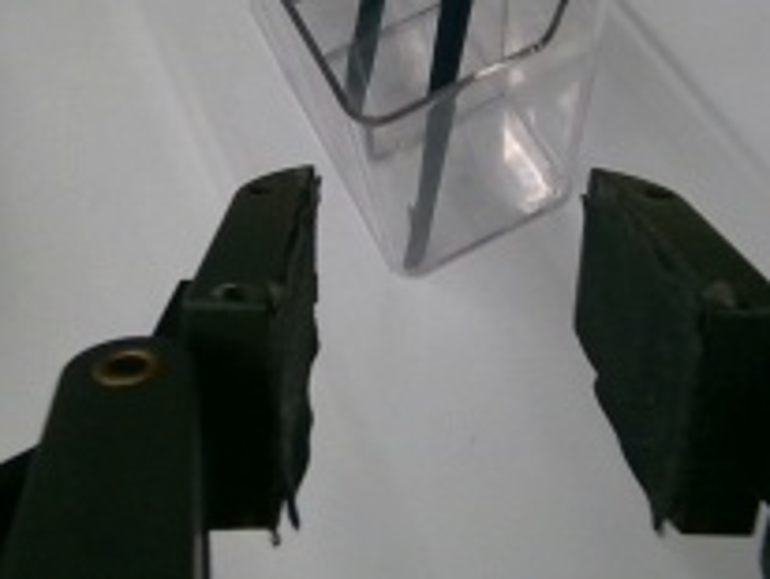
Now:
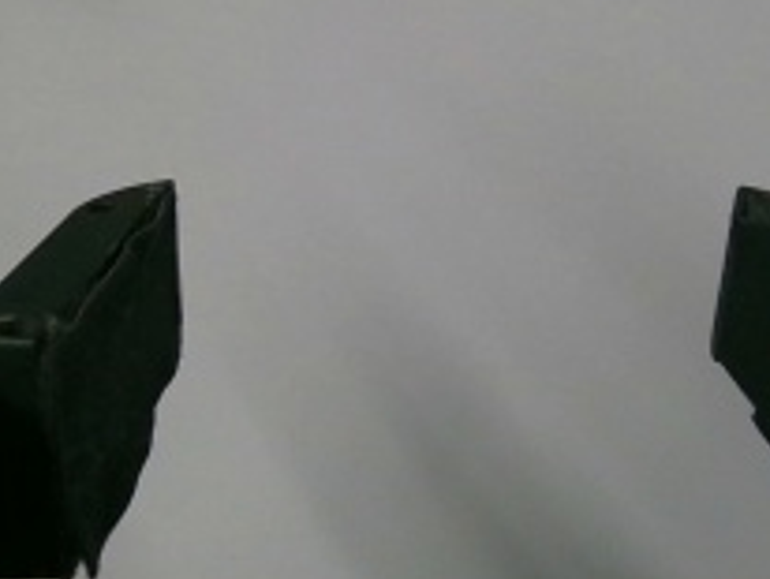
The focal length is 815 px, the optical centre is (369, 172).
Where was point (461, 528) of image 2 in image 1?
out of view
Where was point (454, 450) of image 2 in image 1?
out of view
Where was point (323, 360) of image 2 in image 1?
out of view
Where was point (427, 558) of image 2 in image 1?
out of view
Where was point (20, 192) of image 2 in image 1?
out of view
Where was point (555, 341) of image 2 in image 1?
out of view
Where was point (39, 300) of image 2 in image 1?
on the gripper
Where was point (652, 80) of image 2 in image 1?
out of view
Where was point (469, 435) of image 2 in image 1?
out of view
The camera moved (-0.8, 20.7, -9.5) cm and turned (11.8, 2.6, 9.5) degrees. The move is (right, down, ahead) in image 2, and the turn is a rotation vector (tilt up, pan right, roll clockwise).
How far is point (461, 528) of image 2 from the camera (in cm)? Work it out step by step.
Same point in image 1: out of view, so can't triangulate
Depth ≈ 16.3 cm
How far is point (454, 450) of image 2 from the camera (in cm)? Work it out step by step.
Same point in image 1: out of view, so can't triangulate
Depth ≈ 17.3 cm
